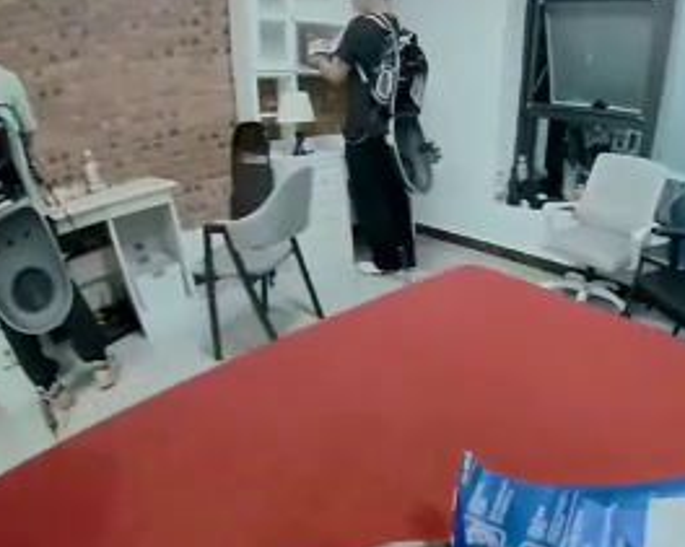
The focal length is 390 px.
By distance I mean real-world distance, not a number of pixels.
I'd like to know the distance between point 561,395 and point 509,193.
They're about 269.4 cm apart.
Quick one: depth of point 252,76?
I'd estimate 234.7 cm.
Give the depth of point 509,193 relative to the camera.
The camera is 265.8 cm from point 509,193.
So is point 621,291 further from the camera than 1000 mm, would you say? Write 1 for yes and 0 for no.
1
